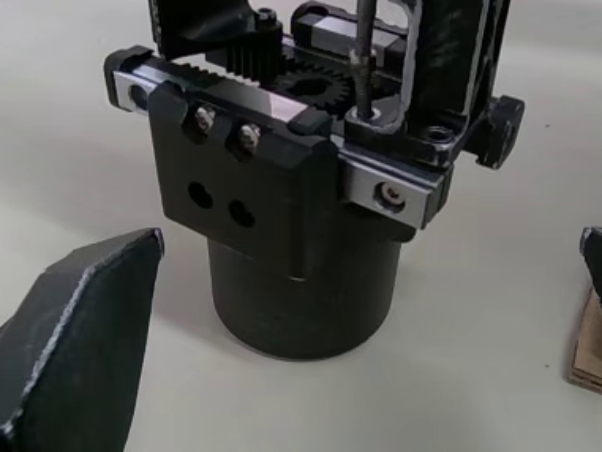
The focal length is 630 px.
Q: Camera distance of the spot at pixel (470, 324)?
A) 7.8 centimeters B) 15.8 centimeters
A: B)
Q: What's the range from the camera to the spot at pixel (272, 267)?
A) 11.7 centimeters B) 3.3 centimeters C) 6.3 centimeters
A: A)
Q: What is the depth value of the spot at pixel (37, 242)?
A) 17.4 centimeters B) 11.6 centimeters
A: A)
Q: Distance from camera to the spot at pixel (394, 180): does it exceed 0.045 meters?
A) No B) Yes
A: B)
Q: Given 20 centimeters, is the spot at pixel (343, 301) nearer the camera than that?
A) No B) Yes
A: B)
